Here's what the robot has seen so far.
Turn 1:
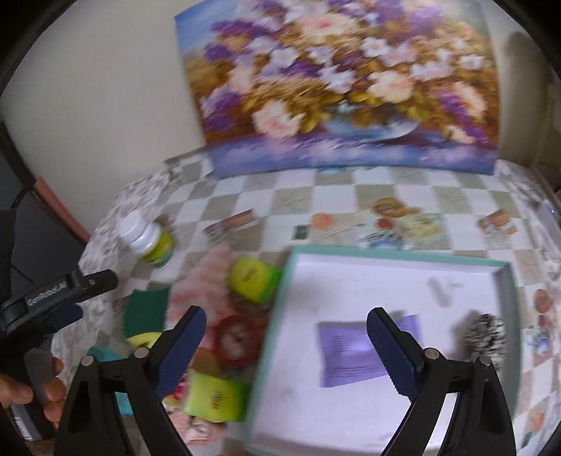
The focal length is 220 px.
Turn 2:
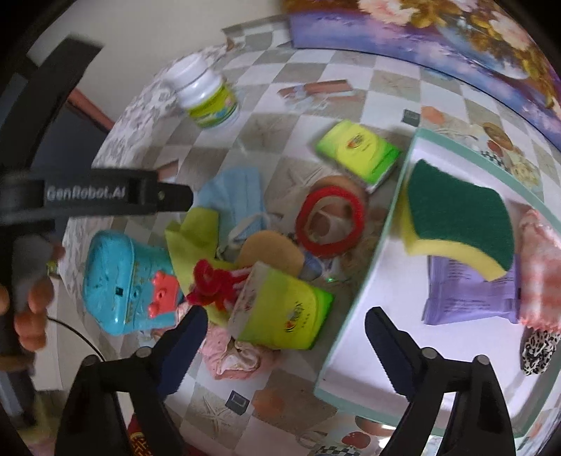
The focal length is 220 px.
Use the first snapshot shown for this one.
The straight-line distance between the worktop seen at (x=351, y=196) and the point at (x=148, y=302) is 32.3cm.
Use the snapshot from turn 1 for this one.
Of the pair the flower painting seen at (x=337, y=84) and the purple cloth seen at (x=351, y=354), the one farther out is the flower painting.
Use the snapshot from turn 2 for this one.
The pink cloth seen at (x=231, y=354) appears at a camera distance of 15.2cm.
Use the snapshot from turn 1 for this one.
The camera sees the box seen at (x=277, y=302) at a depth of 21.7cm.
